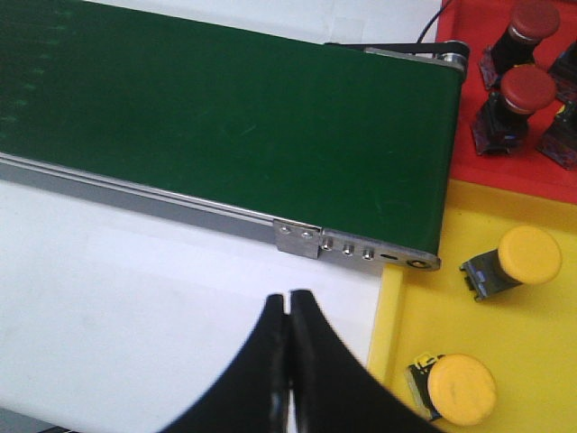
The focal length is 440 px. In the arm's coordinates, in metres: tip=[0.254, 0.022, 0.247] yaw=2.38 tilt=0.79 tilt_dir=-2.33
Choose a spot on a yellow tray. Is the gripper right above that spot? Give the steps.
Yellow tray: pixel (519, 331)
Where the gripper would land: (299, 383)
Offset right in the image ≈ 0.166 m
Offset up in the image ≈ 0.032 m
Image right, in the arm's axes = (cos(yaw), sin(yaw)) = (cos(2.38), sin(2.38)) = (-0.724, 0.690)
Image up, in the arm's axes = (-sin(yaw), cos(yaw)) = (-0.690, -0.724)
Move = offset right · image right + offset up · image up = 0.166 · (-0.724, 0.690) + 0.032 · (-0.690, -0.724) = (-0.142, 0.091) m
New position = tip + move = (0.254, 0.022) + (-0.142, 0.091) = (0.112, 0.113) m
Length of the move = √((-0.142)² + 0.091²) = 0.169 m
Lined up (within 0.02 m)? 0.169 ≥ 0.02, so no
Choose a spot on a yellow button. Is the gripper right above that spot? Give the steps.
Yellow button: pixel (462, 387)
Where the gripper would land: (299, 383)
Offset right in the image ≈ 0.092 m
Offset up in the image ≈ -0.008 m
Image right, in the arm's axes = (cos(yaw), sin(yaw)) = (cos(2.38), sin(2.38)) = (-0.724, 0.690)
Image up, in the arm's axes = (-sin(yaw), cos(yaw)) = (-0.690, -0.724)
Move = offset right · image right + offset up · image up = 0.092 · (-0.724, 0.690) + (-0.008) · (-0.690, -0.724) = (-0.061, 0.069) m
New position = tip + move = (0.254, 0.022) + (-0.061, 0.069) = (0.193, 0.091) m
Length of the move = √((-0.061)² + 0.069²) = 0.092 m
Lined up (within 0.02 m)? 0.092 ≥ 0.02, so no
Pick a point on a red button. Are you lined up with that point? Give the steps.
Red button: pixel (527, 86)
Where the gripper would land: (299, 383)
Offset right in the image ≈ 0.171 m
Offset up in the image ≈ 0.190 m
Image right, in the arm's axes = (cos(yaw), sin(yaw)) = (cos(2.38), sin(2.38)) = (-0.724, 0.690)
Image up, in the arm's axes = (-sin(yaw), cos(yaw)) = (-0.690, -0.724)
Move = offset right · image right + offset up · image up = 0.171 · (-0.724, 0.690) + 0.190 · (-0.690, -0.724) = (-0.255, -0.020) m
New position = tip + move = (0.254, 0.022) + (-0.255, -0.020) = (-0.001, 0.002) m
Length of the move = √((-0.255)² + (-0.020)²) = 0.256 m
Lined up (within 0.02 m)? 0.256 ≥ 0.02, so no
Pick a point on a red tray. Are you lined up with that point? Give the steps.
Red tray: pixel (478, 23)
Where the gripper would land: (299, 383)
Offset right in the image ≈ 0.188 m
Offset up in the image ≈ 0.327 m
Image right, in the arm's axes = (cos(yaw), sin(yaw)) = (cos(2.38), sin(2.38)) = (-0.724, 0.690)
Image up, in the arm's axes = (-sin(yaw), cos(yaw)) = (-0.690, -0.724)
Move = offset right · image right + offset up · image up = 0.188 · (-0.724, 0.690) + 0.327 · (-0.690, -0.724) = (-0.362, -0.107) m
New position = tip + move = (0.254, 0.022) + (-0.362, -0.107) = (-0.108, -0.085) m
Length of the move = √((-0.362)² + (-0.107)²) = 0.377 m
Lined up (within 0.02 m)? 0.377 ≥ 0.02, so no
